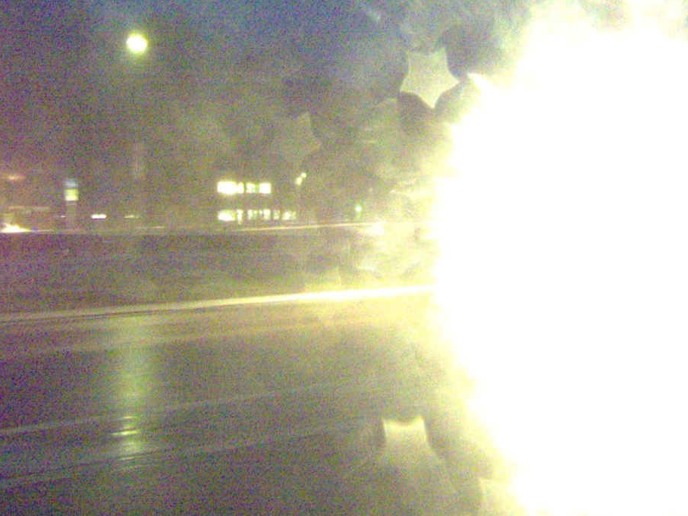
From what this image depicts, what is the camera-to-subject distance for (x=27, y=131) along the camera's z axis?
43.3 metres

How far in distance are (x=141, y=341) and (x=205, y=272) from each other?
4922mm

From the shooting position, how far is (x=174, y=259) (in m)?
14.6

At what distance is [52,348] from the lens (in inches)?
311

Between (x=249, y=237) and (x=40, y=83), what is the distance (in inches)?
1558

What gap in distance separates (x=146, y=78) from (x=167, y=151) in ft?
19.4

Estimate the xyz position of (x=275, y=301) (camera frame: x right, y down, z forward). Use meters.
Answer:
(-1.17, 0.71, 12.79)

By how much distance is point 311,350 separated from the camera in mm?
8436

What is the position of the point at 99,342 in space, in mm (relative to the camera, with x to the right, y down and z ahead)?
(-2818, 950, 8407)

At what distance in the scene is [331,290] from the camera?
14336 millimetres

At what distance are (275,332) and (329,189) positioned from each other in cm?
5976

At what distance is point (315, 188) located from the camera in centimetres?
6687

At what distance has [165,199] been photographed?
165ft

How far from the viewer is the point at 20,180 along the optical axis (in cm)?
4150

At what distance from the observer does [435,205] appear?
7764 cm

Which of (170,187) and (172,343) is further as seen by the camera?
(170,187)

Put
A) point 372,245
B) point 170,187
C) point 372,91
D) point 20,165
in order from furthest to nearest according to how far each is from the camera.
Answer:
1. point 372,91
2. point 170,187
3. point 20,165
4. point 372,245

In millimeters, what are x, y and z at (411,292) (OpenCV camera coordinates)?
(1303, 654, 15282)

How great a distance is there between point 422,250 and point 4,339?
1289 cm

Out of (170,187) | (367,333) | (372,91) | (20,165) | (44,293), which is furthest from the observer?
(372,91)

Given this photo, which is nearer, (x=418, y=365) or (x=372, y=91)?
(x=418, y=365)

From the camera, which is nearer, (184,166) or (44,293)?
(44,293)

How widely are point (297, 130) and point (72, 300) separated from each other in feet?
162
